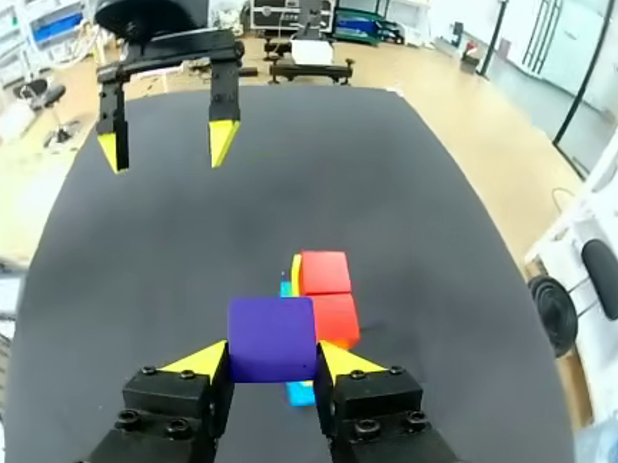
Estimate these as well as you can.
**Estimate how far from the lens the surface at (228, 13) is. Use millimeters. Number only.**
3038

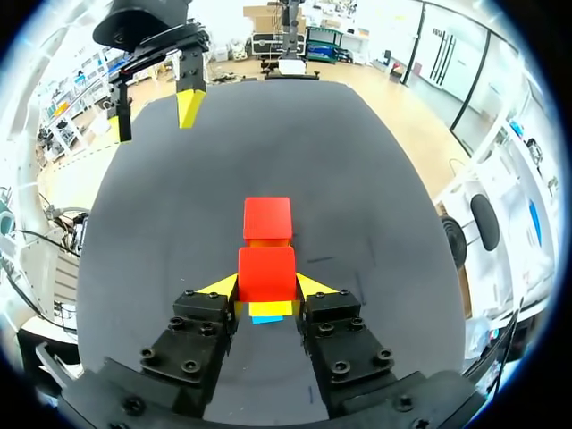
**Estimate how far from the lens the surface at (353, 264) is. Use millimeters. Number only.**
219

